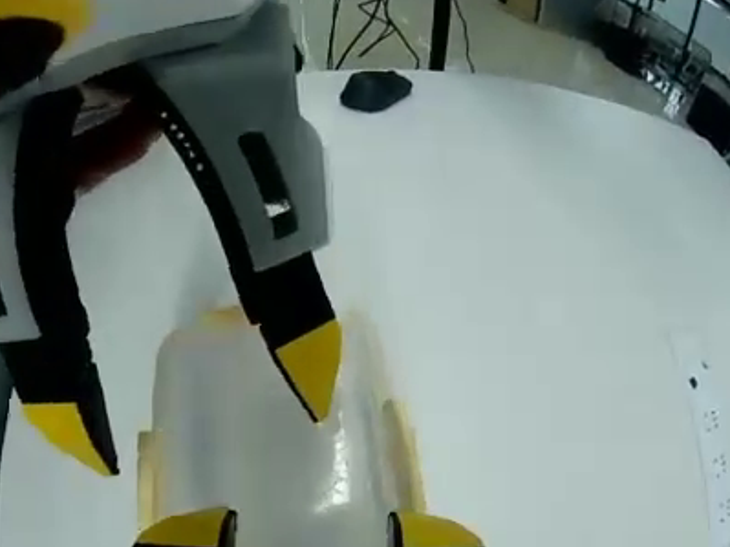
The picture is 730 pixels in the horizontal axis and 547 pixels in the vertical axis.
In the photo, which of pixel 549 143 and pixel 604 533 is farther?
pixel 549 143

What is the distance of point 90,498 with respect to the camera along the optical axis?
0.17 meters

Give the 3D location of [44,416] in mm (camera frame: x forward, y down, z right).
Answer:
(82, 42, -98)

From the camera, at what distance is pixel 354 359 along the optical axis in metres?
0.25

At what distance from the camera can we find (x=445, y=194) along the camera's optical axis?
347 millimetres

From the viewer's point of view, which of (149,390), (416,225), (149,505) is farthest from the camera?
(416,225)

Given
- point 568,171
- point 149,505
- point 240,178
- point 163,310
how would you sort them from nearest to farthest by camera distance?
point 240,178 → point 149,505 → point 163,310 → point 568,171

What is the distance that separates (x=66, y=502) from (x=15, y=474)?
60 millimetres

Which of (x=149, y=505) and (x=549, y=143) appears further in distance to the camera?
(x=549, y=143)

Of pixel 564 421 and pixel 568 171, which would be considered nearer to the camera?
pixel 564 421

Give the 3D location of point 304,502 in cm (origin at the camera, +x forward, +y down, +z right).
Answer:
(19.0, 13.0, -3.1)

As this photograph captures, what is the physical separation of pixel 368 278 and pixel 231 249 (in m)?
0.19

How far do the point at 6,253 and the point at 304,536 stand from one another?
0.658ft

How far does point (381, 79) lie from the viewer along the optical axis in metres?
0.43

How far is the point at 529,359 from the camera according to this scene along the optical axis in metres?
0.25

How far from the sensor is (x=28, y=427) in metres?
0.19

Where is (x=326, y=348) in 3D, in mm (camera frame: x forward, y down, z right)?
(115, 23, -12)

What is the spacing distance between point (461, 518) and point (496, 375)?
96 millimetres

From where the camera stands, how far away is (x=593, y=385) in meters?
0.24

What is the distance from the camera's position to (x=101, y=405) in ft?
0.34

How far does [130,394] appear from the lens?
219 mm

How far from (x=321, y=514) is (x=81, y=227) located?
351 mm

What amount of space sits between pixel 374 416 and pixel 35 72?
23.0cm
